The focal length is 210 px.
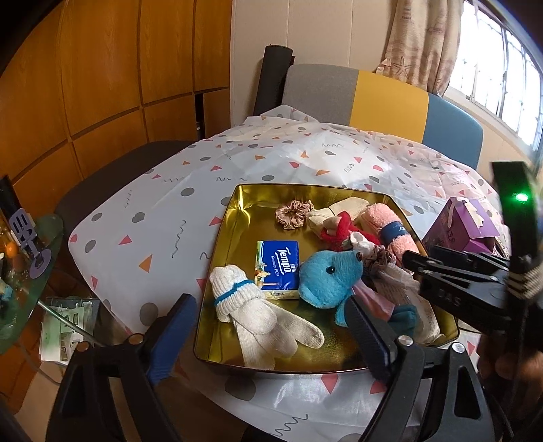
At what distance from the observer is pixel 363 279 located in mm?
236

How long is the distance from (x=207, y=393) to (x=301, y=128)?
2.817 ft

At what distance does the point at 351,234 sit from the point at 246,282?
15.0 centimetres

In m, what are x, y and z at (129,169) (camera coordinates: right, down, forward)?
(-0.453, -0.221, 0.540)

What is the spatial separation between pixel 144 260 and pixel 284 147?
1.510 feet

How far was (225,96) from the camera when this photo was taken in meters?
1.226

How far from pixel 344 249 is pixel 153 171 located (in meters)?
0.536

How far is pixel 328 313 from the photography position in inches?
8.94

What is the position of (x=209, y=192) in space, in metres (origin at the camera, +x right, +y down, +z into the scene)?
(-0.124, -0.092, 0.414)

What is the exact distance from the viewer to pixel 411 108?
0.692 meters

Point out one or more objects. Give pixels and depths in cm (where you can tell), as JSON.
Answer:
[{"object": "gold tray", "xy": [235, 218]}, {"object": "blue tissue pack", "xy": [278, 264], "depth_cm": 24.4}, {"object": "knotted white gloves", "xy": [253, 309], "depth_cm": 18.8}]

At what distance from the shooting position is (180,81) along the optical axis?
83.0cm

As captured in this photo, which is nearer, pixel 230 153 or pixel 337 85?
pixel 230 153

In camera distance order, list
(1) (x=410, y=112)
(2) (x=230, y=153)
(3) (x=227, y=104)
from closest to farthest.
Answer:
(2) (x=230, y=153)
(1) (x=410, y=112)
(3) (x=227, y=104)

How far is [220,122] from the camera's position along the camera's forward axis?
129.4 centimetres

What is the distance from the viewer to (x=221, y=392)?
0.164 metres

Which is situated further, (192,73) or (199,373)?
(192,73)

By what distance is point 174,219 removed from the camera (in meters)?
0.350
